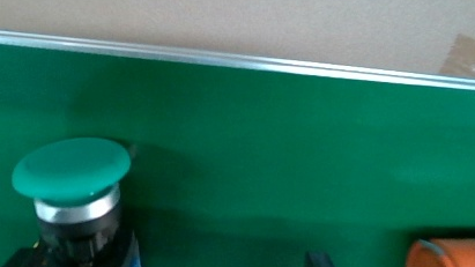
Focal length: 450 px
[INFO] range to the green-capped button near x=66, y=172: 15.4 centimetres
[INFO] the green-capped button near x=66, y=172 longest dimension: 3.9 centimetres
